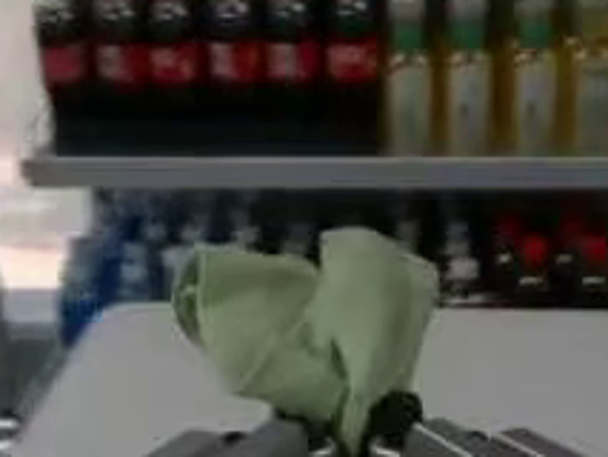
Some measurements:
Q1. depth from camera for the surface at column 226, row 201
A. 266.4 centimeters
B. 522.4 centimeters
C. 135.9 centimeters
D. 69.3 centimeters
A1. C

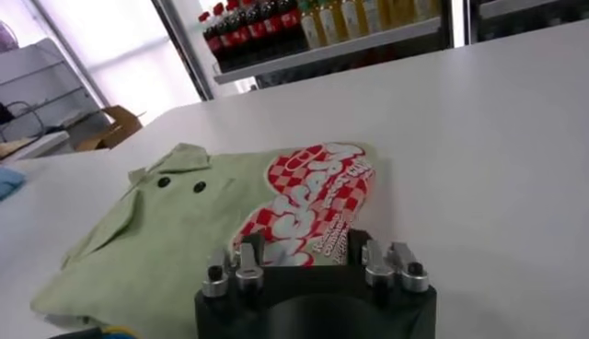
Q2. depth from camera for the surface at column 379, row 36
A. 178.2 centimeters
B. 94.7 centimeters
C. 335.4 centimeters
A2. B

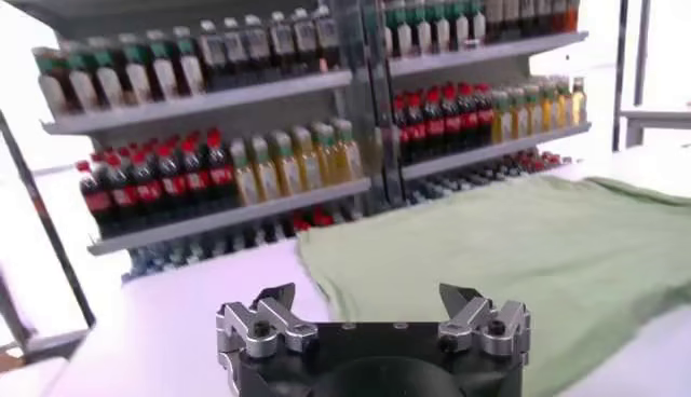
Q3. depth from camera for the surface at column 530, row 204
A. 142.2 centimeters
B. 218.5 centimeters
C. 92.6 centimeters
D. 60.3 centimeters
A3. D

